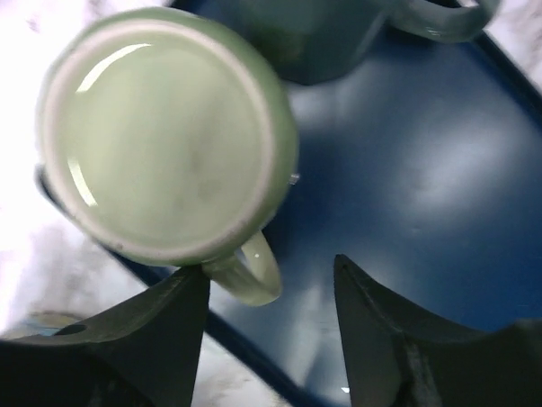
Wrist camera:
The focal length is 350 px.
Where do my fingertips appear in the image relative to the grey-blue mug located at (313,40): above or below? below
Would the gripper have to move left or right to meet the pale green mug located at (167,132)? left
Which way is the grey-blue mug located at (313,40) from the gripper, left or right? right
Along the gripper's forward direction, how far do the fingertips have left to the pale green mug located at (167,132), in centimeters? roughly 0.5 cm
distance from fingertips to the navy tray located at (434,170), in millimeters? roughly 108 mm
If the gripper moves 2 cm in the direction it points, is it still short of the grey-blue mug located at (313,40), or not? yes
